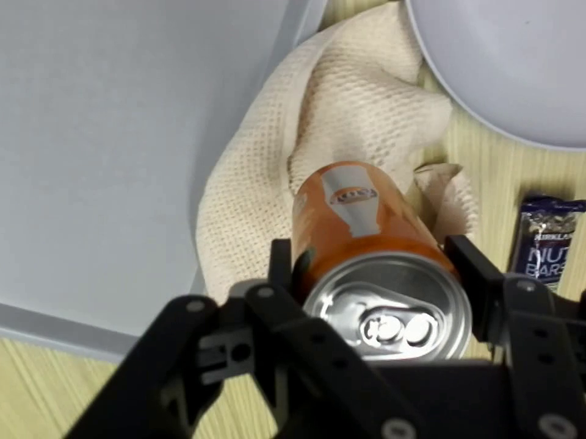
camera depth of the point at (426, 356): 14.1 cm.
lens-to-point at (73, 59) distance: 26.5 cm.
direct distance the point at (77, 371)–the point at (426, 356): 35.9 cm.
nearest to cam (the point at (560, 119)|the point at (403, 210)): The point at (403, 210).
